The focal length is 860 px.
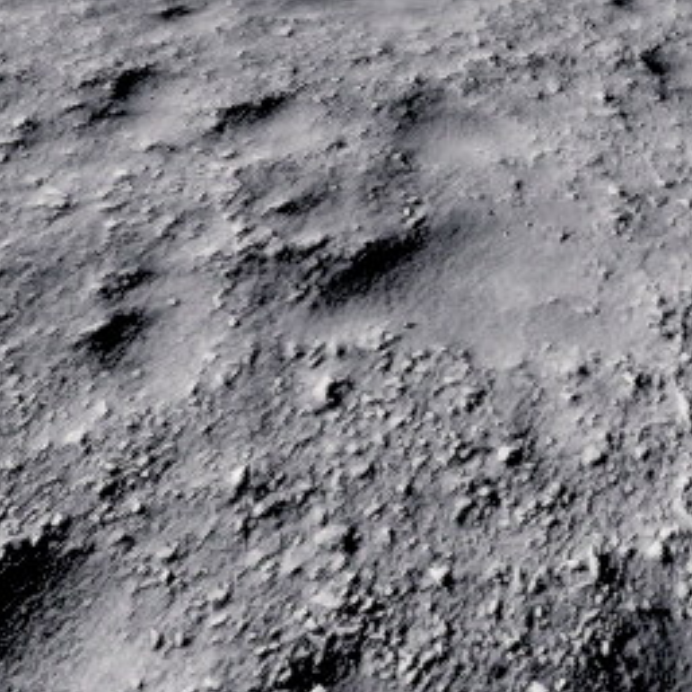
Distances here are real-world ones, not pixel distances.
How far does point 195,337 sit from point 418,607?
170 cm

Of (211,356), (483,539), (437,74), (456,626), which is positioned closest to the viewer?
(456,626)

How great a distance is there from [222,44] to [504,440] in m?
4.45

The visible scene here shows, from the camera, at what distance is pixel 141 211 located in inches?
198

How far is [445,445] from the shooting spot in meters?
3.74

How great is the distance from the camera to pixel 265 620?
3221mm

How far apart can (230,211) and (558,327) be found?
2.01 meters

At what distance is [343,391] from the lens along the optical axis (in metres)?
3.98

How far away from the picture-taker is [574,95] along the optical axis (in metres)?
6.10

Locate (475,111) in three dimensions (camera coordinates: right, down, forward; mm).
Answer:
(929, -1685, 5914)

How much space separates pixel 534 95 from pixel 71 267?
3488mm

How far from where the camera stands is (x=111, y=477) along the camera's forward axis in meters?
3.67

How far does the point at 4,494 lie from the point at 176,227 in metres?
1.81

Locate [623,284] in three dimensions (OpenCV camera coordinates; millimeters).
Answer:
(1476, -343, 4487)

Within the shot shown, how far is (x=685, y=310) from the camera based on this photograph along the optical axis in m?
4.33

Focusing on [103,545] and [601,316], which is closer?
[103,545]

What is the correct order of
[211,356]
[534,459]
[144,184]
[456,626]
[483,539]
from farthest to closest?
[144,184] → [211,356] → [534,459] → [483,539] → [456,626]

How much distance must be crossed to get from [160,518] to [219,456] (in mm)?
343

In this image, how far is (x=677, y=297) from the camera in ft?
14.4

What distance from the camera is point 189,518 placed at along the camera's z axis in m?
3.52

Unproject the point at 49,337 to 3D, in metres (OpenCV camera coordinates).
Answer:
(-1.39, -0.08, 4.26)

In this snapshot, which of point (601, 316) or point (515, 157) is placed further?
point (515, 157)

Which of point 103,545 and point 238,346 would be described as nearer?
point 103,545
